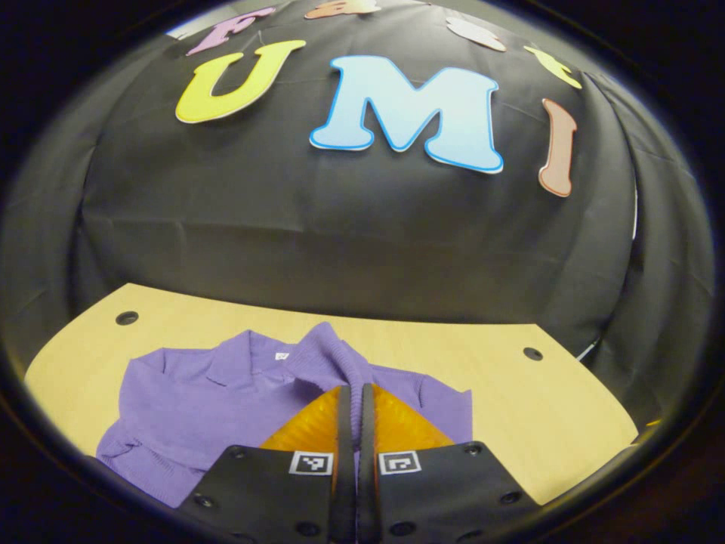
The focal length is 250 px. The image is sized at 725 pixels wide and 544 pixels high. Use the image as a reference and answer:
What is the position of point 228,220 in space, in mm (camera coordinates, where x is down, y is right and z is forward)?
(-117, -261, 411)

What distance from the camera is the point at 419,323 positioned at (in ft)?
1.650

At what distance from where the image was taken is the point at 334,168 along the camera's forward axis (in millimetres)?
387

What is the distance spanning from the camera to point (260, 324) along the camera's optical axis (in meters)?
0.424

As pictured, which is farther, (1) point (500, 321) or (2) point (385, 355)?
(1) point (500, 321)

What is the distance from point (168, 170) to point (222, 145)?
0.469ft

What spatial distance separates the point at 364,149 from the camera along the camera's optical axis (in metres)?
0.374

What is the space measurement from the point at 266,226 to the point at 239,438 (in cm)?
39.4

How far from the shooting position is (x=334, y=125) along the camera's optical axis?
13.89 inches

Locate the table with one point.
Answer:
[553, 400]

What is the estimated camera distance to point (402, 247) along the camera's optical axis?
0.447m

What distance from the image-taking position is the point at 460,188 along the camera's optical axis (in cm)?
40.1

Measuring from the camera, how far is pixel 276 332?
41.0cm

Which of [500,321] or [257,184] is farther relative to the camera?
[500,321]

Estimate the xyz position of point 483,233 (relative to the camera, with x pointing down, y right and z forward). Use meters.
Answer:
(-0.090, 0.245, 0.440)

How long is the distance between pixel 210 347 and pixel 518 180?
2.241 ft

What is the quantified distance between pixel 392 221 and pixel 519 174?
12.00 inches
